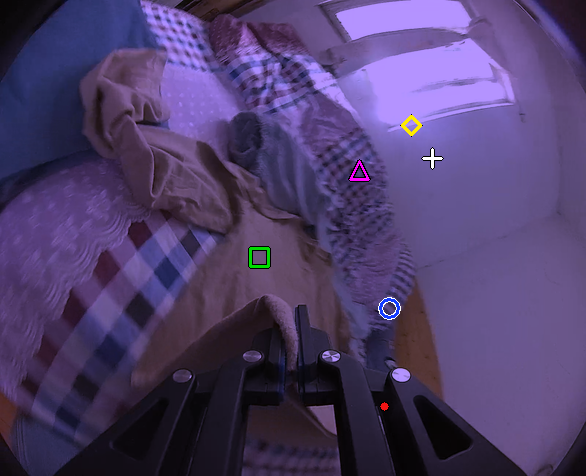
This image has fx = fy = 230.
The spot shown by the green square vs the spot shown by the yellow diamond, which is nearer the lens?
the spot shown by the green square

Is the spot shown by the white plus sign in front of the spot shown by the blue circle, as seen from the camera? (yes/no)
no

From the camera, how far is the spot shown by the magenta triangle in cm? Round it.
roughly 88 centimetres

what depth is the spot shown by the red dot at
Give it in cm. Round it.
roughly 6 centimetres

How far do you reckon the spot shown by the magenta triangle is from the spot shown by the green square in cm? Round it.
roughly 71 centimetres

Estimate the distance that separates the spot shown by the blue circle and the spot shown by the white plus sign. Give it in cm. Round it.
roughly 101 centimetres

